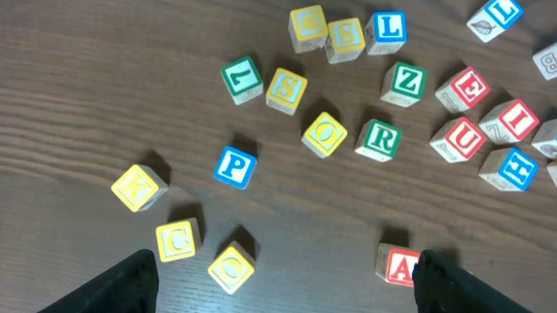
Seen from the camera, the point at (18,154) lies at a depth of 13 inches.
Seen from the camera, the point at (90,261) lies at a depth of 12 inches.
Seen from the camera, the point at (278,92) lies at a depth of 12 inches.
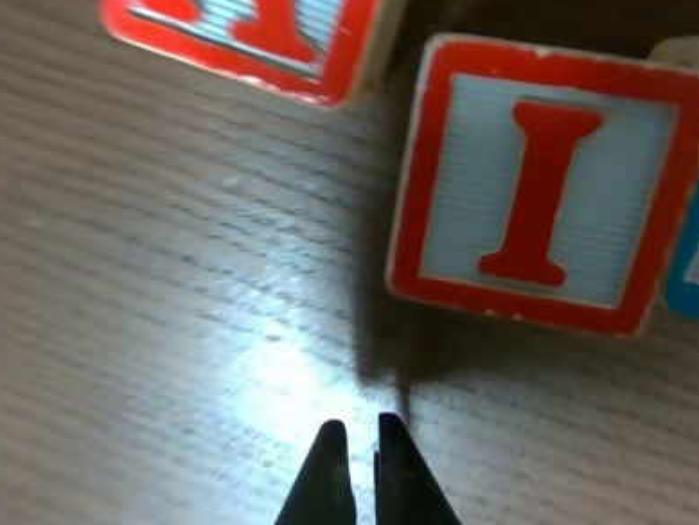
Seen from the camera, the point at (674,389) lies at a depth of 4 inches.
Seen from the camera, the point at (234,346) lies at a depth of 4 inches.
